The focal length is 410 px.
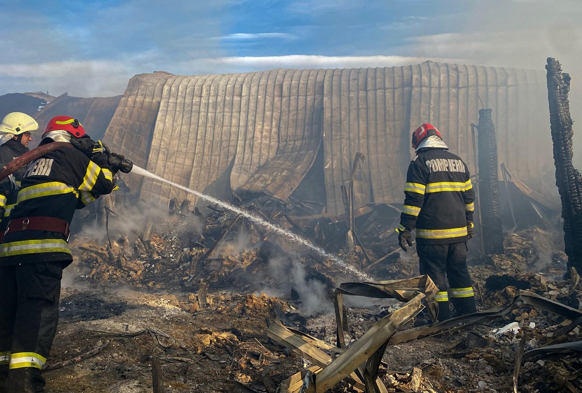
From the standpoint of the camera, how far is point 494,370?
10.9ft

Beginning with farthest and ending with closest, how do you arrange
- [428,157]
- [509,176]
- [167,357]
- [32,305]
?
[509,176]
[428,157]
[167,357]
[32,305]

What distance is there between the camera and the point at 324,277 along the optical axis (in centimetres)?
696

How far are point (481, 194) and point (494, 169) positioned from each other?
56 cm

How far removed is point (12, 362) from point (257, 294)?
4066mm

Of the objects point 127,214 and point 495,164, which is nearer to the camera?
point 495,164

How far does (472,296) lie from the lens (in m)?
4.73

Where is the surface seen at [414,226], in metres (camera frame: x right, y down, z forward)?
(1.46, 0.35, 4.83)

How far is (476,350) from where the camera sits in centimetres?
371

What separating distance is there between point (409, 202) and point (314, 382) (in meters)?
2.89

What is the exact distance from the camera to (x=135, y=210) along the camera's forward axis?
11069 mm

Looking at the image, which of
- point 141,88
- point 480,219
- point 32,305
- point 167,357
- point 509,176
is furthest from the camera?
point 141,88

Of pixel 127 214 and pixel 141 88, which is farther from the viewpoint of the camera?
pixel 141 88

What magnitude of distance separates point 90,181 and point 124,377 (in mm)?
1699

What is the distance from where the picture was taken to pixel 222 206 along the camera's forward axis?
1065cm

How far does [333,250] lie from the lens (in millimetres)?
9160

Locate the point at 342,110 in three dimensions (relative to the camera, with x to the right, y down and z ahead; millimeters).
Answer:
(1660, -2776, 13140)

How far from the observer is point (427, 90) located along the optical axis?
12.6m

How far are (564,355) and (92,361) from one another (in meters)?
3.92

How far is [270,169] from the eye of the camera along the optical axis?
12486 millimetres

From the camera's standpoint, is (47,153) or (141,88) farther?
(141,88)

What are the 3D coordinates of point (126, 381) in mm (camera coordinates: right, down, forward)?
(-1356, 1522, 3266)

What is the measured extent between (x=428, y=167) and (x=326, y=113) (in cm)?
865
